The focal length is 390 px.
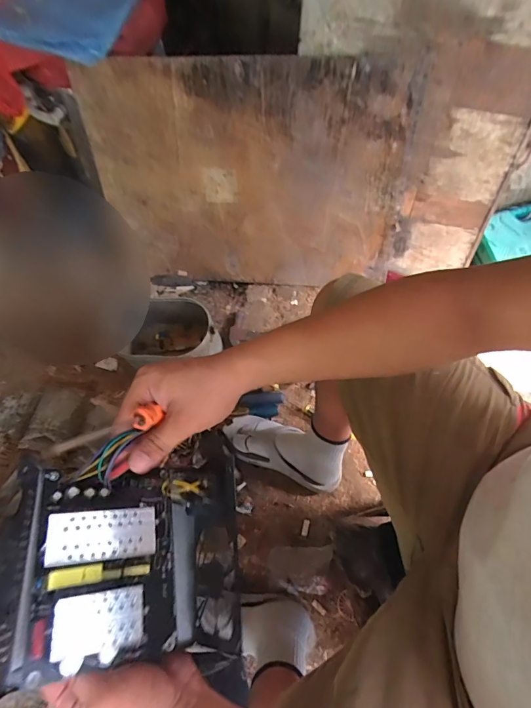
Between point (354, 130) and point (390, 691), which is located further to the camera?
point (354, 130)

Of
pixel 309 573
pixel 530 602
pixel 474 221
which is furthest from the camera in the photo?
pixel 474 221

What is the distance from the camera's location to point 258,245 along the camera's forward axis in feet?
3.342

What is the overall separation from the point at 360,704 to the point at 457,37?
38.01 inches

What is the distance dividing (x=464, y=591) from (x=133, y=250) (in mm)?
1045

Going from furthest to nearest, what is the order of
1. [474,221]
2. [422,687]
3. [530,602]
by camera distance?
1. [474,221]
2. [422,687]
3. [530,602]

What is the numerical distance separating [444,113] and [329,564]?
91.9cm

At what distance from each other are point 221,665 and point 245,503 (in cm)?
27.9

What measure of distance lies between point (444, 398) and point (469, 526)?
13.5 centimetres

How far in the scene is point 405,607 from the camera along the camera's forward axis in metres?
0.394

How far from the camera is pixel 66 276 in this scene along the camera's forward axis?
112.2cm

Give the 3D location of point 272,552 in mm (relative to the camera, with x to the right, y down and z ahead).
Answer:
(14, 411, 808)

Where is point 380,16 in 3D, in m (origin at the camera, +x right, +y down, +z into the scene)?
(0.221, -0.648, 0.750)

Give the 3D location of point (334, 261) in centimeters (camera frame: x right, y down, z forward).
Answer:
(17.7, -23.6, 100.0)

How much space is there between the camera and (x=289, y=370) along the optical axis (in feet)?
1.112

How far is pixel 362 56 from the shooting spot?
0.807 m

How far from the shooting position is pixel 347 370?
354mm

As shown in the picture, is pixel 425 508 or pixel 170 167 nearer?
pixel 425 508

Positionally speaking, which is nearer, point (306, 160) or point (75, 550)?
point (75, 550)

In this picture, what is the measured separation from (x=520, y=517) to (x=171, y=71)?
95.7 cm

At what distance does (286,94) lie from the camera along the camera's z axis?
809mm

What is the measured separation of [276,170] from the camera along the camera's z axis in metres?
0.898

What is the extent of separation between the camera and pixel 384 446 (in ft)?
1.530
